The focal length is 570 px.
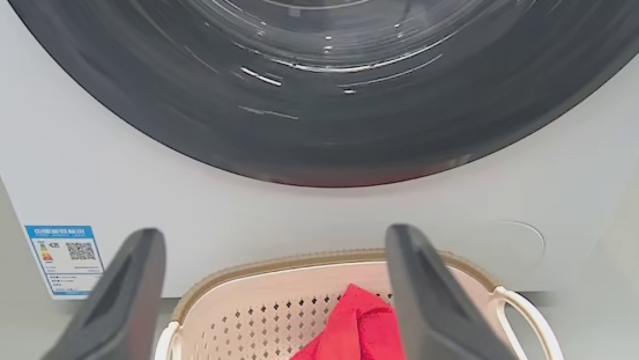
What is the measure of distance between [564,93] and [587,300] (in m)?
0.341

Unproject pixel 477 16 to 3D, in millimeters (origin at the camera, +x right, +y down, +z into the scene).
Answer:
(111, -115, 407)

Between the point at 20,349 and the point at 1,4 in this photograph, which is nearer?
the point at 1,4

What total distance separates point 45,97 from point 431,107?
0.974ft

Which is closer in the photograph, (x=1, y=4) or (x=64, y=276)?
(x=1, y=4)

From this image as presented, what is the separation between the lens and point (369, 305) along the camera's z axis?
0.497 m

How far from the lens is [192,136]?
423mm

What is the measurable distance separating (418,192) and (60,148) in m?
0.314

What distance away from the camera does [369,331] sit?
0.482 meters

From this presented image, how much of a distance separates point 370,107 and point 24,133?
0.283 m

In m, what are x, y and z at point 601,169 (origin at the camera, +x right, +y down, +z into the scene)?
(0.245, -0.009, 0.521)

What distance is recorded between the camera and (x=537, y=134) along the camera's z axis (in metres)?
0.490

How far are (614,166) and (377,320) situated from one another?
0.247 meters

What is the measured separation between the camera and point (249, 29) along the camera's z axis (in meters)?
0.433

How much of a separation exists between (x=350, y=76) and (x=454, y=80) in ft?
0.240

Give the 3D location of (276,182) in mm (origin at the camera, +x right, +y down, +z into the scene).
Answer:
(-35, 3, 463)

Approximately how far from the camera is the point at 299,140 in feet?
1.407

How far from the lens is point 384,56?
0.427 m

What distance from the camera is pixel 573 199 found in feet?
1.784

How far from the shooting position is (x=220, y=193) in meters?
0.507
